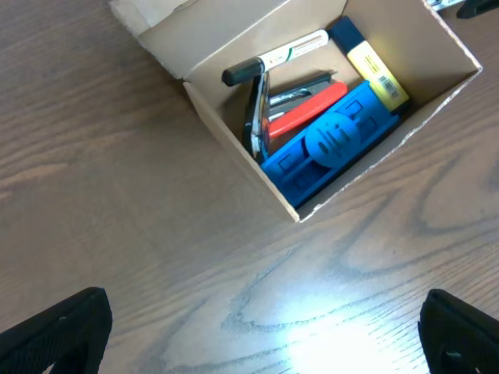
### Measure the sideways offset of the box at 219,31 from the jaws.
left: 3.2 cm

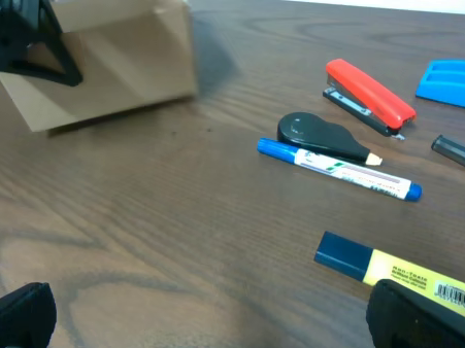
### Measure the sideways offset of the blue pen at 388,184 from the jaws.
right: 14.3 cm

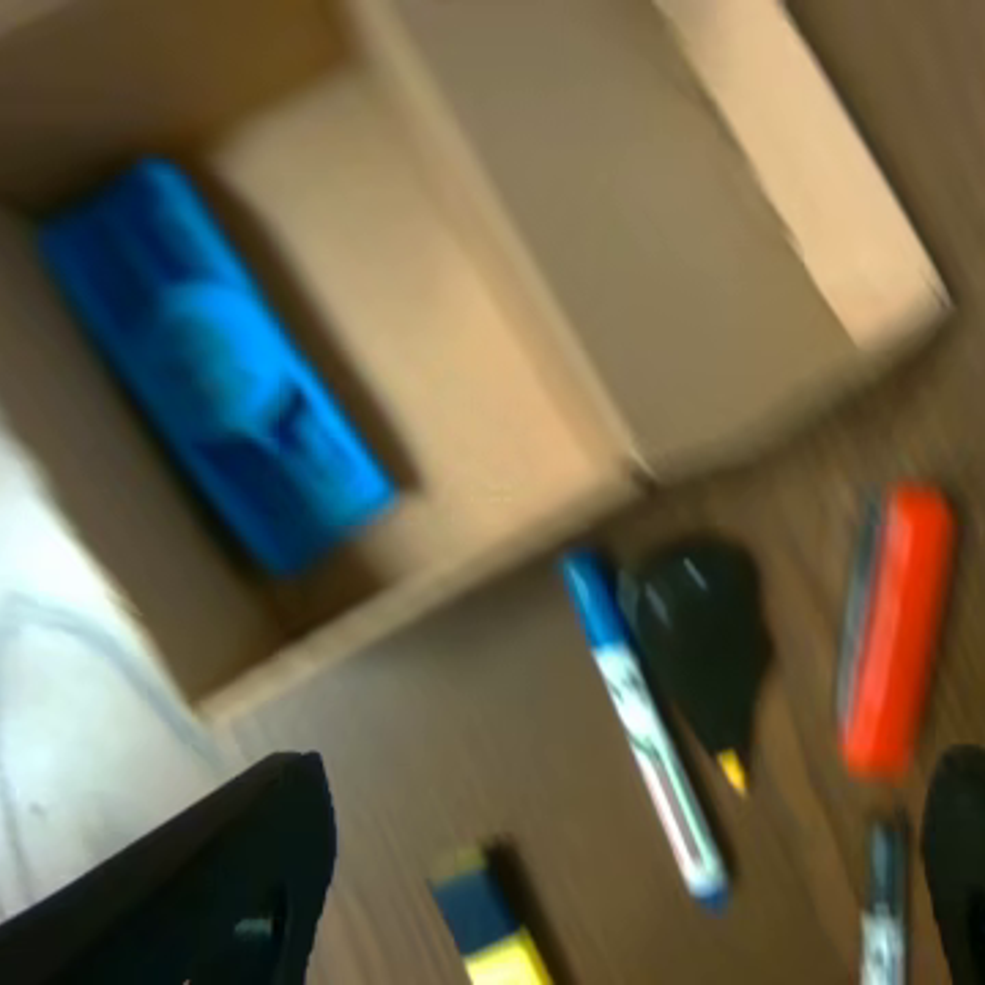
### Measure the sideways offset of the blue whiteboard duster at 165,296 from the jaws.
left: 15.9 cm

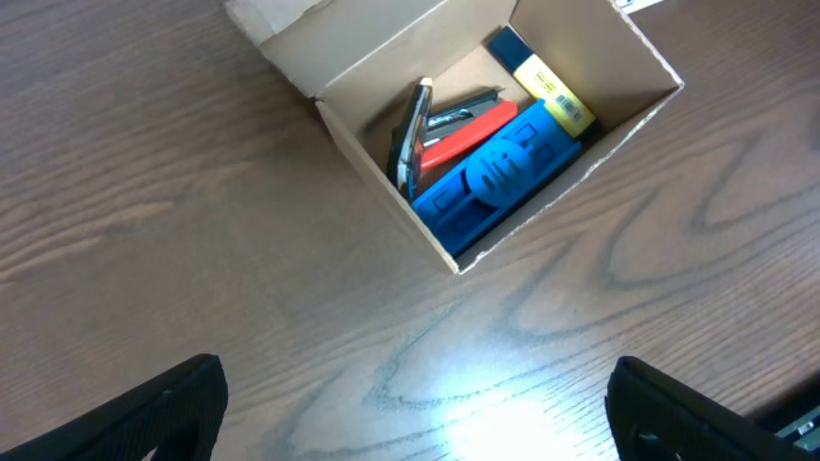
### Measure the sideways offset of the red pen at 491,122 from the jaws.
right: 6.2 cm

